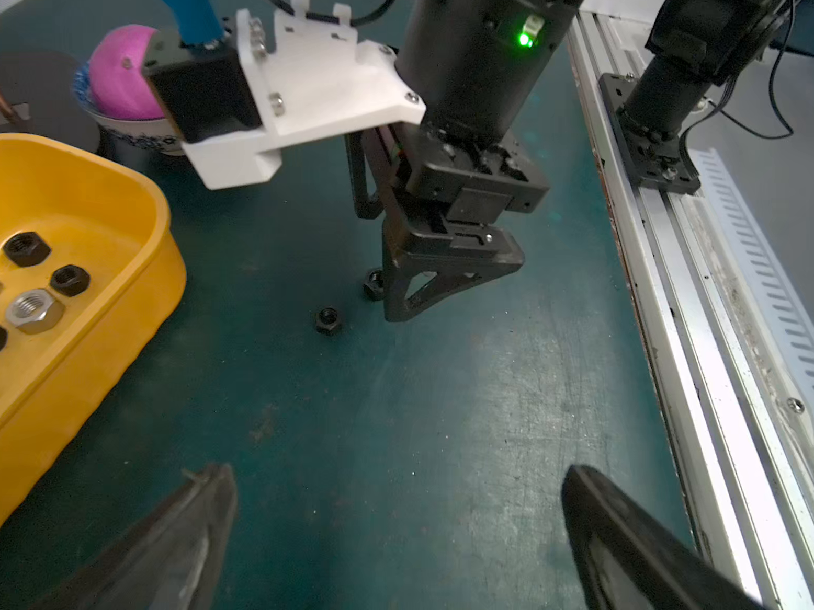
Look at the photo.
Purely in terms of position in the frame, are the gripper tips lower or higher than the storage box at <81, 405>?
lower
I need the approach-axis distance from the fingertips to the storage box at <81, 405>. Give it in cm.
7.7
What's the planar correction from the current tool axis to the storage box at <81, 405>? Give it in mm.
left 167; down 48
